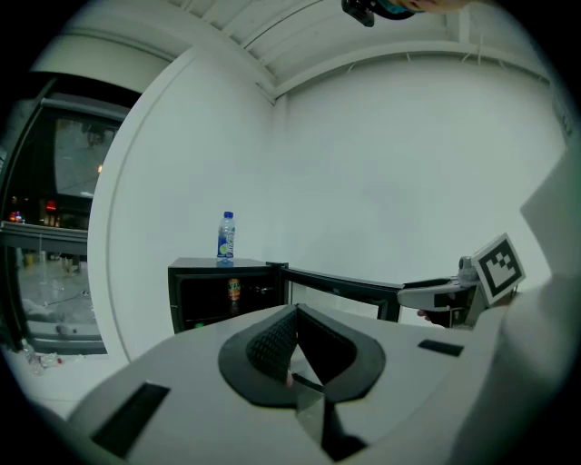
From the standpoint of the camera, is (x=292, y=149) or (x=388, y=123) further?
(x=292, y=149)

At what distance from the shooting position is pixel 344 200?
75.1cm

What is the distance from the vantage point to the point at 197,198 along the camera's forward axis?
2.116 feet

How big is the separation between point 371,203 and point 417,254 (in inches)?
13.45

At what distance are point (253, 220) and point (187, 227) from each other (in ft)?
1.435

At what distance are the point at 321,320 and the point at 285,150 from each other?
1241 mm

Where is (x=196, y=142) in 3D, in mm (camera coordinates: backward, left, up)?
(-615, 565, 540)

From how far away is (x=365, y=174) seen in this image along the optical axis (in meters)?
0.685

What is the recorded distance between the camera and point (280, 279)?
18.59 inches

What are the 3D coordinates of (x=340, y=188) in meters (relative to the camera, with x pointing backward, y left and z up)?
(-0.766, -0.284, 0.271)

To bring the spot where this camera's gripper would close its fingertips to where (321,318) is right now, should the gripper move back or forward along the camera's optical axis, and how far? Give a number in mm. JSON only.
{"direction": "back", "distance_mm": 29}

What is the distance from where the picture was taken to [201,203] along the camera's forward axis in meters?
0.665

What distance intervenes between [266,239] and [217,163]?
0.613 metres

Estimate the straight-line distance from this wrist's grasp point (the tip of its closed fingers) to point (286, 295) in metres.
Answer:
0.388

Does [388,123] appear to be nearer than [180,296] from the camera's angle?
No

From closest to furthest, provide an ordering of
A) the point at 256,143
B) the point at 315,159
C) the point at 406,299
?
the point at 406,299, the point at 315,159, the point at 256,143

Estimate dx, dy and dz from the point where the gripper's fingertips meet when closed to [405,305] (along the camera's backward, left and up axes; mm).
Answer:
(-56, -169, -60)

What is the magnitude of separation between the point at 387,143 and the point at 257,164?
90.0cm

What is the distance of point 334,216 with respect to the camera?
779mm

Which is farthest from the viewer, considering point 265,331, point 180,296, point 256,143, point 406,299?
point 256,143

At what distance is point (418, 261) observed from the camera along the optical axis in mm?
504

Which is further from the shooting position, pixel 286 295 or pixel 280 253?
pixel 280 253

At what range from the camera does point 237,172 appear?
0.847 metres

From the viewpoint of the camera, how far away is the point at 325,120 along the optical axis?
855 mm

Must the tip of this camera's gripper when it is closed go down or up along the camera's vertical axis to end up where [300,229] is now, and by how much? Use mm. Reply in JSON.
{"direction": "up", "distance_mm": 85}

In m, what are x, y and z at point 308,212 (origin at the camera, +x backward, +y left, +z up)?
(-0.883, -0.099, 0.138)

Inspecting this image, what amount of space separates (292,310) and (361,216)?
0.713 metres
